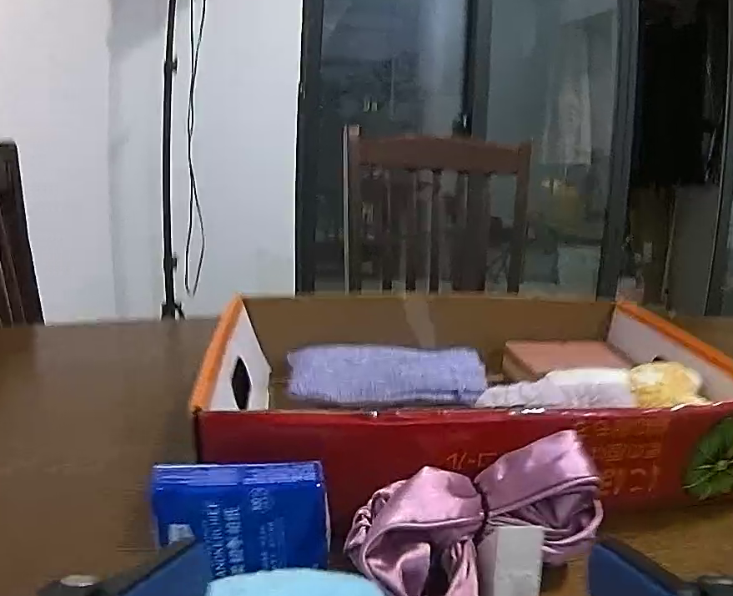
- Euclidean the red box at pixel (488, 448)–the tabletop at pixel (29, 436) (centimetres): 31
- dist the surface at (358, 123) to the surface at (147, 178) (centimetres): 70
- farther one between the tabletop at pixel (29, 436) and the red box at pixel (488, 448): tabletop
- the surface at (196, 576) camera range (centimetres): 12
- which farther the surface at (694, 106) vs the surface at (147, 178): surface at (694, 106)
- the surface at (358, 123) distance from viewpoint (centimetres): 202
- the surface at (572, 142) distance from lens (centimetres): 213
